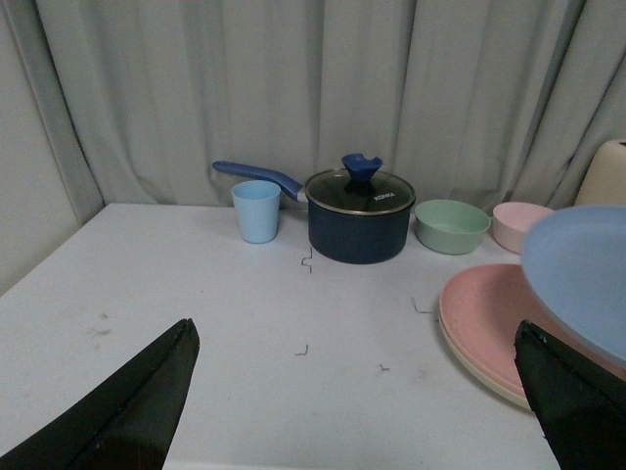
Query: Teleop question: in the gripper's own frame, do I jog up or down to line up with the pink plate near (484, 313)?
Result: down
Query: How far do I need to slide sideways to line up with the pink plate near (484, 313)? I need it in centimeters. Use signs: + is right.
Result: 20.4
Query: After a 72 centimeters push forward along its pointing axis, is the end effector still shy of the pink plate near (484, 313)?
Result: no
